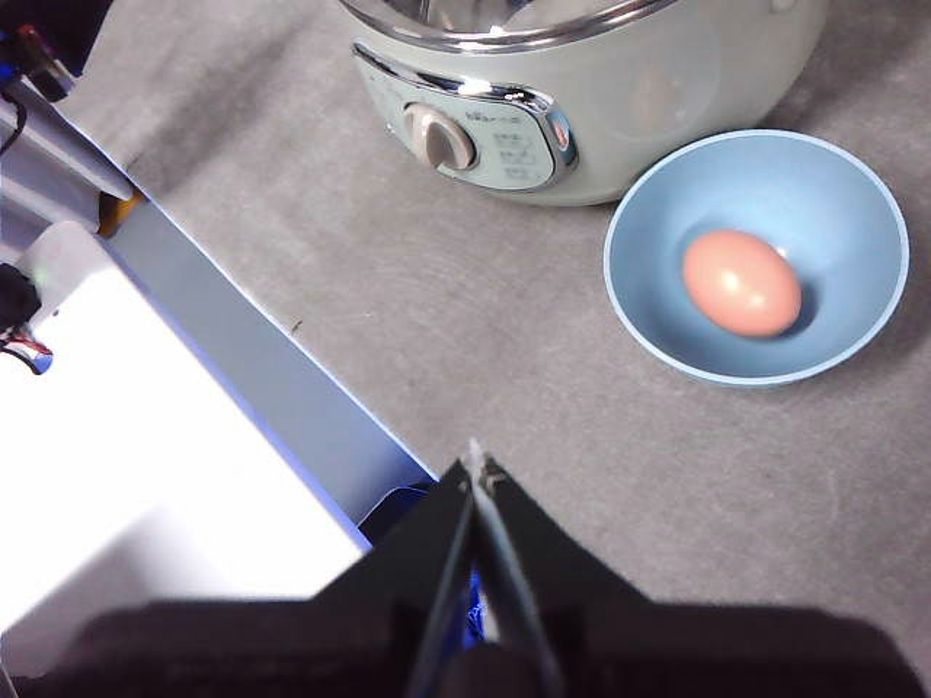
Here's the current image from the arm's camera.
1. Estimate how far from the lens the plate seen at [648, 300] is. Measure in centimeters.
Around 32.0 centimeters
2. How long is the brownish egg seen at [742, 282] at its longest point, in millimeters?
Around 59 millimeters
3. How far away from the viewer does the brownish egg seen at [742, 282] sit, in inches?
Around 11.7 inches
